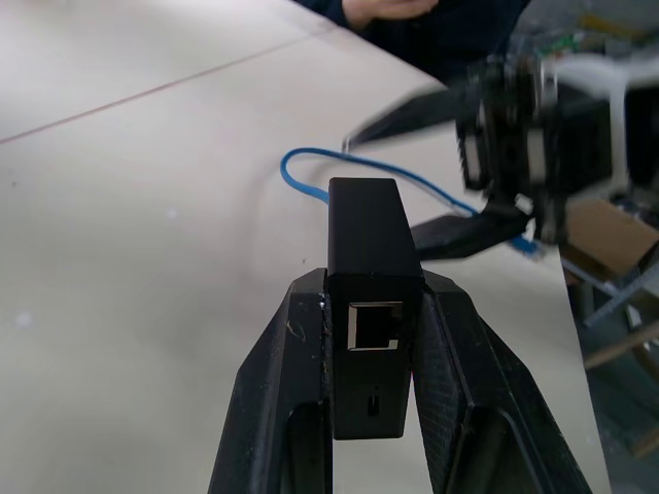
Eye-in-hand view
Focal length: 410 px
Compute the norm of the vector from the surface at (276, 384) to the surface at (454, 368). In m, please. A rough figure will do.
0.03 m
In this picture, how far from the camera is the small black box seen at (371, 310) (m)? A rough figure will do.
0.08 m
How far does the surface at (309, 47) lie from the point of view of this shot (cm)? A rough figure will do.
48 cm
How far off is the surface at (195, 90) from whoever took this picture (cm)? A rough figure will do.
31 cm
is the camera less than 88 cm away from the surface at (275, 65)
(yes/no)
yes
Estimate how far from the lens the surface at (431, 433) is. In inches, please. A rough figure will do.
3 in
